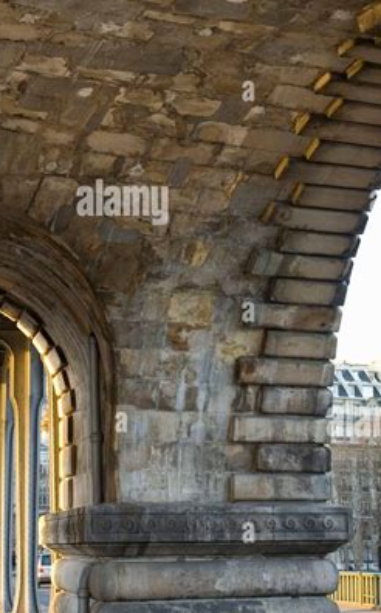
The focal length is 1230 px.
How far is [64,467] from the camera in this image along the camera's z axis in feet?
45.5

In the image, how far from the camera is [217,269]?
12.3m

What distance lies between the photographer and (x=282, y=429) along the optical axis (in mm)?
12549

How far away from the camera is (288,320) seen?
41.2 feet

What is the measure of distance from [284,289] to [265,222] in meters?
0.75

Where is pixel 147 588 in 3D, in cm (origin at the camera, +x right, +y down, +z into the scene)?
(-40, 261, 1159)

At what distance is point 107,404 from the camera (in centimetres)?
1235

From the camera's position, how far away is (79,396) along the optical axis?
43.2 feet

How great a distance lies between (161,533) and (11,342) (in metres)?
13.9

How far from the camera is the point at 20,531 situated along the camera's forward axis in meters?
24.1

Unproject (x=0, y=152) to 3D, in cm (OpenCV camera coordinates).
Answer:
(-170, -138, 1096)

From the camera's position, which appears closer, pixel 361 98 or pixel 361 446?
pixel 361 98

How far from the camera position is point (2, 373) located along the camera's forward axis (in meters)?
29.2

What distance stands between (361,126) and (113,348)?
3.21 meters

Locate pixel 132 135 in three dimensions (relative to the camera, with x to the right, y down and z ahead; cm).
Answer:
(-52, -153, 1104)

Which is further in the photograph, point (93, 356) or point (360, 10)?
point (93, 356)

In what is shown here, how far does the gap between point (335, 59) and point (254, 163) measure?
1.56m

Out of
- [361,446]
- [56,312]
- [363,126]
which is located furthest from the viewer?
[361,446]

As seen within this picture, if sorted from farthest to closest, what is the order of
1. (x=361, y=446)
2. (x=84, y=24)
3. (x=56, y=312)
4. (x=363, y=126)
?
(x=361, y=446)
(x=56, y=312)
(x=363, y=126)
(x=84, y=24)

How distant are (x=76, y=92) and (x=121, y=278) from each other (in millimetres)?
2277

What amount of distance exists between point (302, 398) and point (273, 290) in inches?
45.1

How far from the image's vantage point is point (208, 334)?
1246cm

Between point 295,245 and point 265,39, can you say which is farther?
point 295,245
